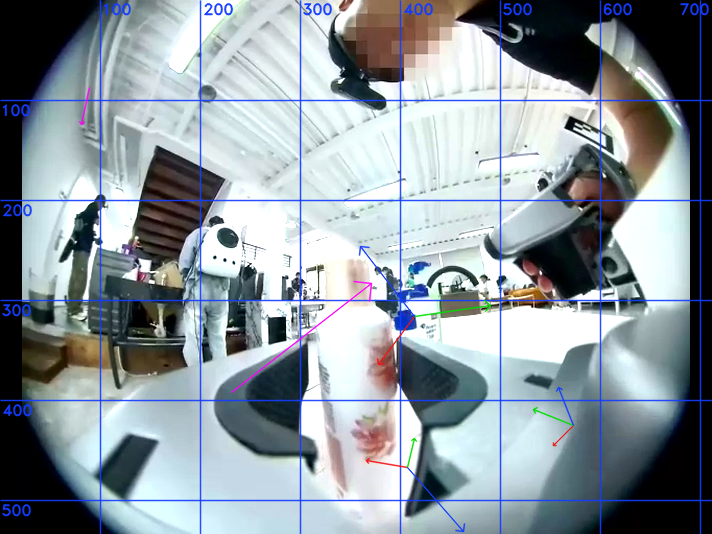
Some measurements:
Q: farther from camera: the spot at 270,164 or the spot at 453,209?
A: Farther: the spot at 453,209
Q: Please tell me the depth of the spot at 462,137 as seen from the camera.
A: I'd estimate 1.67 meters.
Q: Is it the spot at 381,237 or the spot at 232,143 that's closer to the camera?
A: The spot at 232,143 is nearer the lens.
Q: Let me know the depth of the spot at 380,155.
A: Around 2.12 meters.
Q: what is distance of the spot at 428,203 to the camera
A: That's 3.45 meters.
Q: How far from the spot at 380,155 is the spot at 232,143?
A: 2.16 meters
